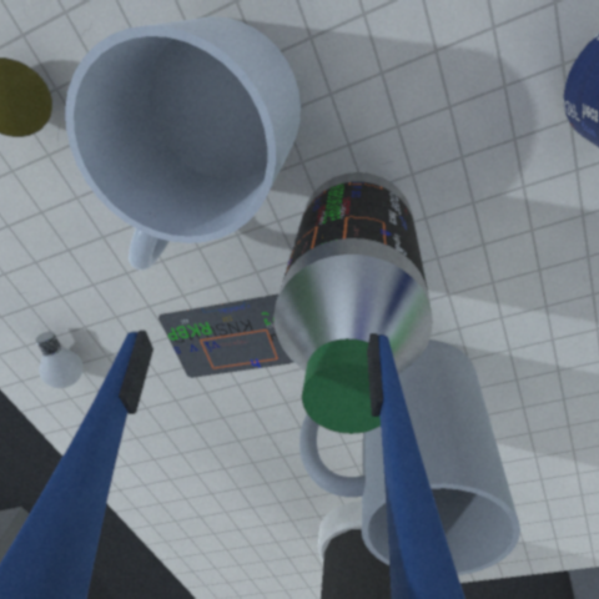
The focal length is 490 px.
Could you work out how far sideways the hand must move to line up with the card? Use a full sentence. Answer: Taken left-right from the claw, the card is located 45 mm to the left.
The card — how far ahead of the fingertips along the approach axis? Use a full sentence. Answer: The gripper's remaining advance to be level with the card is 110 mm.
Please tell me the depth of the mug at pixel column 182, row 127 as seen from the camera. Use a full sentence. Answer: In camera coordinates, the mug at pixel column 182, row 127 has a depth of 246 mm.
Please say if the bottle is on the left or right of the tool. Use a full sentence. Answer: Relative to the end effector, the bottle falls on the right.
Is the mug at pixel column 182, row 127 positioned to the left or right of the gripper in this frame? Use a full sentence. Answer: The lateral correction needed for the mug at pixel column 182, row 127 is to the left.
